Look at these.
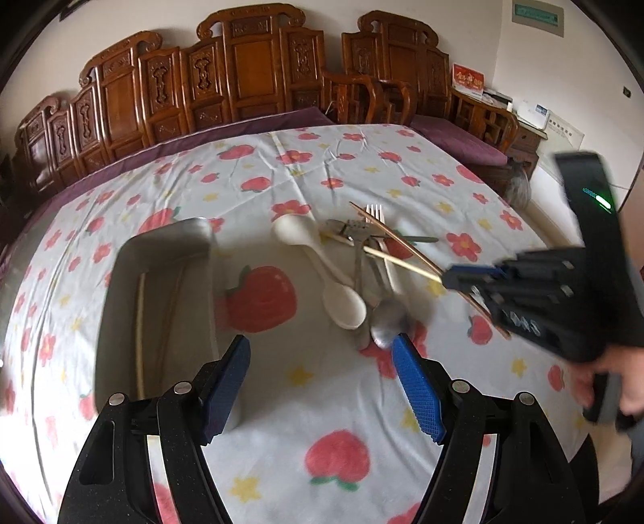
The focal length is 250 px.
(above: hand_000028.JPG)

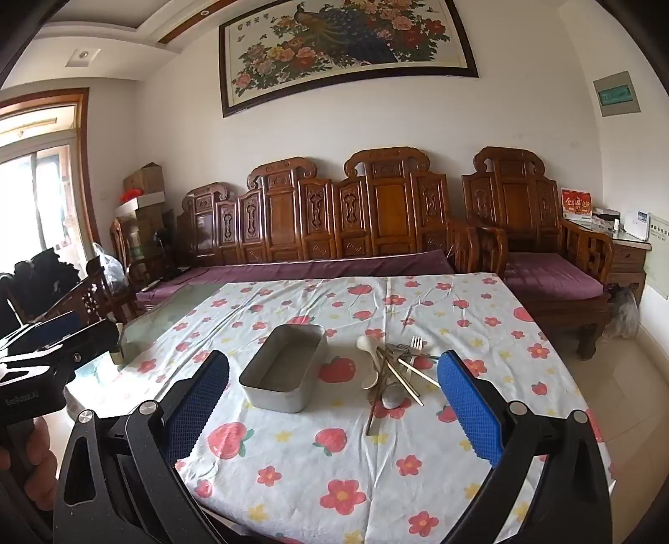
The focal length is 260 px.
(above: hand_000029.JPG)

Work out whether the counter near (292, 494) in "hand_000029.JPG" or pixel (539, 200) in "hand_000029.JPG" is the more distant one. pixel (539, 200) in "hand_000029.JPG"
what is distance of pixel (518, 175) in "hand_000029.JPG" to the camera 117.7cm
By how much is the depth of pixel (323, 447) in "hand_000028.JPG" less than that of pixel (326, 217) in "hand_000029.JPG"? 141.4cm
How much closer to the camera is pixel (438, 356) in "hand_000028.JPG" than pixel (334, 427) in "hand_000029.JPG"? 15.7cm
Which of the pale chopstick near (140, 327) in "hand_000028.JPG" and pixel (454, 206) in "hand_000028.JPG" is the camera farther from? pixel (454, 206) in "hand_000028.JPG"
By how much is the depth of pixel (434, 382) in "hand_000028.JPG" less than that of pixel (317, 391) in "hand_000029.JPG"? 36.7cm
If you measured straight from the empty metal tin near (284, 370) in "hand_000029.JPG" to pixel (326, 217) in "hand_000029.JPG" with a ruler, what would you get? 121.4cm
